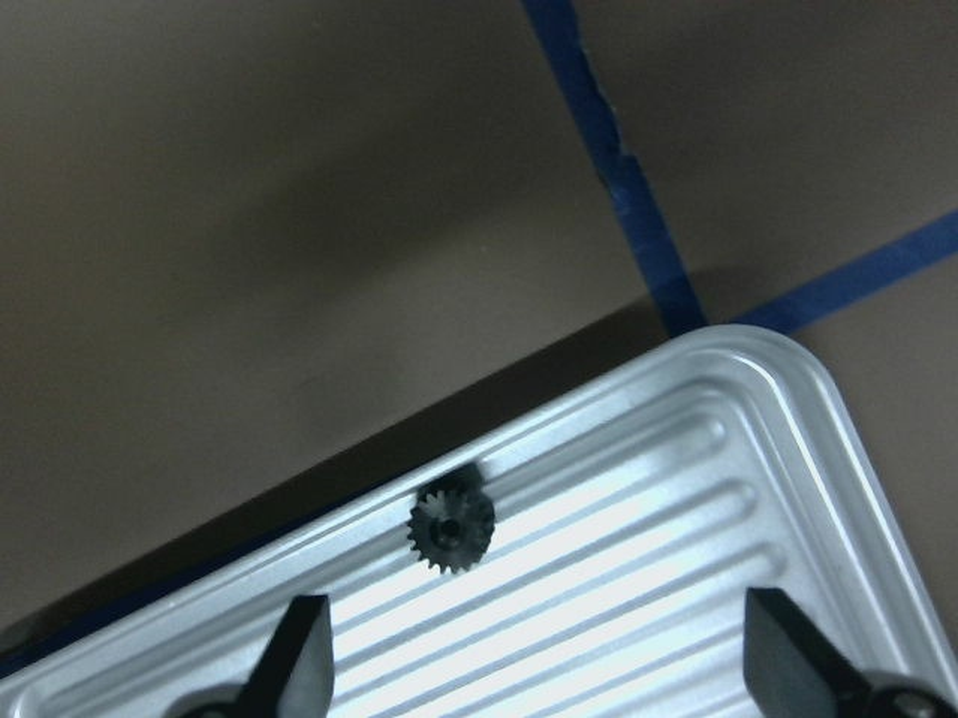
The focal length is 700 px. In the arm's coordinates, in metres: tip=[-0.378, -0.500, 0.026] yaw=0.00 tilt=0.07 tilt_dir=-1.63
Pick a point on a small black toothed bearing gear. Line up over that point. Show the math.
Small black toothed bearing gear: at (451, 524)
Going straight down, the gripper lands at: (525, 549)
Gap right in the image ≈ -0.020 m
Gap up in the image ≈ 0.011 m
Image right, in the arm's axes = (cos(yaw), sin(yaw)) = (cos(0.00), sin(0.00)) = (1.000, 0.000)
Image up, in the arm's axes = (-sin(yaw), cos(yaw)) = (0.000, 1.000)
Move = gap right * image right + gap up * image up = -0.020 * (1.000, 0.000) + 0.011 * (0.000, 1.000) = (-0.020, 0.011) m
New position = tip + move = (-0.378, -0.500) + (-0.020, 0.011) = (-0.398, -0.489) m
Length of the move = sqrt((-0.020)^2 + 0.011^2) = 0.023 m
Lined up before moving (within 0.02 m)? 0.023 >= 0.02, so no
